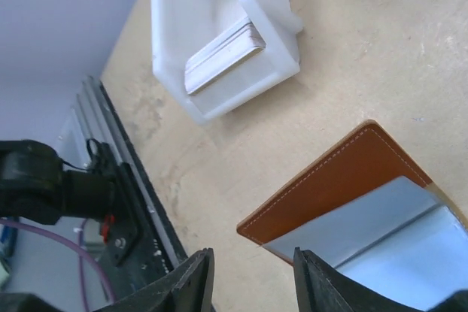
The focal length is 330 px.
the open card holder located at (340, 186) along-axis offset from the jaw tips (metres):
0.038
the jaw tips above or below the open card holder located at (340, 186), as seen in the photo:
below
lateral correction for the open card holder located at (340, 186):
right
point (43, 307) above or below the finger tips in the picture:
below
